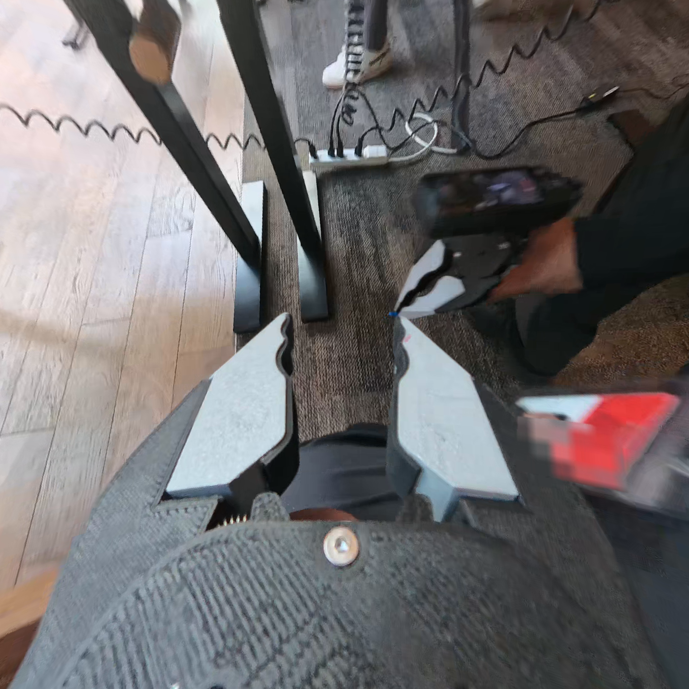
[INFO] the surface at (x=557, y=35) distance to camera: 112.8 cm
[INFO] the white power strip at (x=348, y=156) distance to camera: 96.1 cm
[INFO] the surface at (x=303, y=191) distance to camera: 70.2 cm
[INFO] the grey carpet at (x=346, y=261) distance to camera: 86.1 cm
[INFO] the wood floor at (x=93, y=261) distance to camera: 97.4 cm
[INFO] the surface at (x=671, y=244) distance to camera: 22.0 cm
